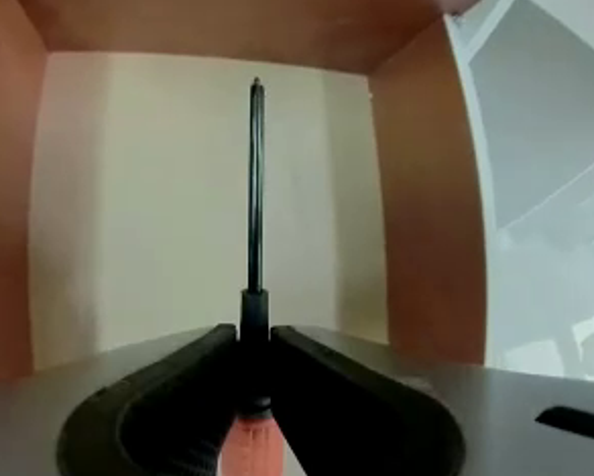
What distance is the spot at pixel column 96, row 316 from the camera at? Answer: About 18.1 cm.
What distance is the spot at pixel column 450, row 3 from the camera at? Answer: About 15.2 cm.
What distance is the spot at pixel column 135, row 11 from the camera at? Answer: About 13.7 cm.
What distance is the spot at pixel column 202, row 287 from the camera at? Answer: About 20.7 cm.
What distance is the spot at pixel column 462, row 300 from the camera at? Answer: About 19.3 cm.
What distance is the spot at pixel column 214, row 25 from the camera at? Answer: About 16.4 cm.
